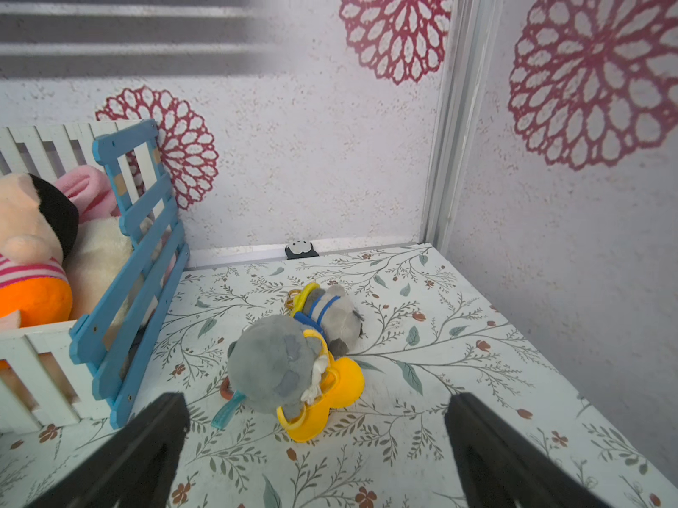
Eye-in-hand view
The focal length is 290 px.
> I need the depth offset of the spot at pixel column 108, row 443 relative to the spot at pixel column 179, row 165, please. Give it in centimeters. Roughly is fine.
-35
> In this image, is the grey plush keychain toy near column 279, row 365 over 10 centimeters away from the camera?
Yep
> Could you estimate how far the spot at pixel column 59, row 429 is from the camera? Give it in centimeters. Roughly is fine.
24
